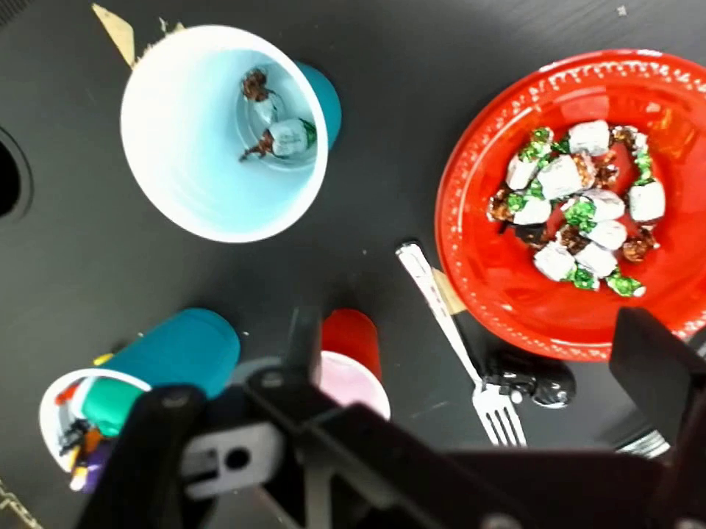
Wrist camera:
Find how much deeper the fork near (448,330) is than pixel (681,372) in this image.
=> 9.9 inches
Compare the depth of pixel (660,494) and pixel (370,142). Which is farther?
=> Pixel (370,142)
Would you say the red cup near (354,338) sits under 10 inches away from the camera? Write 1 for yes and 0 for no.
=> 0
Please tell me the depth of pixel (685,454) as seen from the camera.
=> 3.3 inches
What's the camera depth reading for pixel (98,459)?
=> 11.8 inches
How far from the red cup near (354,338) is the fork near (448,330)?
=> 2.9 inches
How far away from the viewer does pixel (675,200) sit?
=> 12.4 inches
